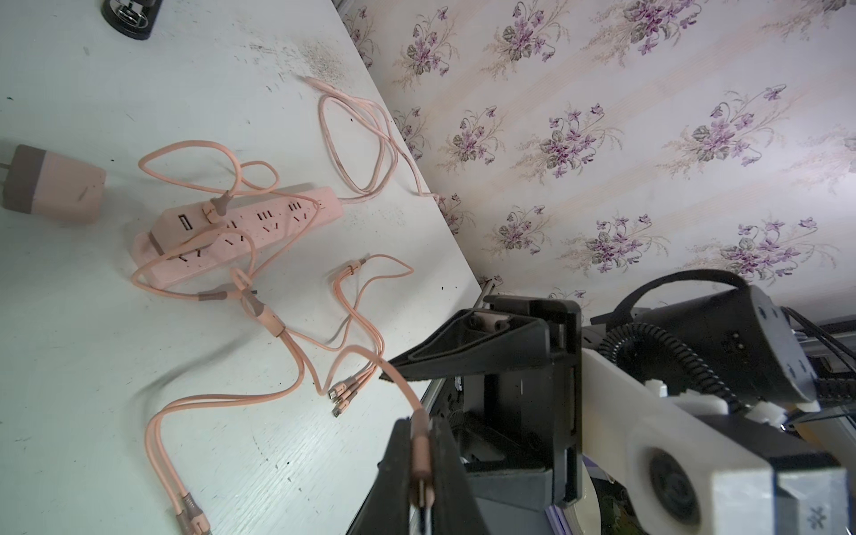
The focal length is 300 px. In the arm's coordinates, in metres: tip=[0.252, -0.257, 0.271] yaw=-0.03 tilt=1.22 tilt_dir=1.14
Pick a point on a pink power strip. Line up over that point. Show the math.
Pink power strip: pixel (241, 232)
Where the gripper would land: (186, 457)
Error right in the image ≈ -0.028 m (as if seen from straight overhead; perspective puts the point's pixel right of the landing spot)
Error up in the image ≈ 0.181 m
Image right, in the arm's axes = (cos(yaw), sin(yaw)) = (cos(-0.03), sin(-0.03)) = (1.000, -0.030)
Image up, in the arm's axes = (-sin(yaw), cos(yaw)) = (0.030, 1.000)
Move = error right * image right + error up * image up = -0.028 * (1.000, -0.030) + 0.181 * (0.030, 1.000) = (-0.023, 0.182) m
Goal = tip + move = (0.252, -0.257) + (-0.023, 0.182) = (0.229, -0.075) m
Distance to move = sqrt((-0.023)^2 + 0.182^2) = 0.183 m
Lined up to begin with (within 0.02 m)? 0.183 >= 0.02, so no
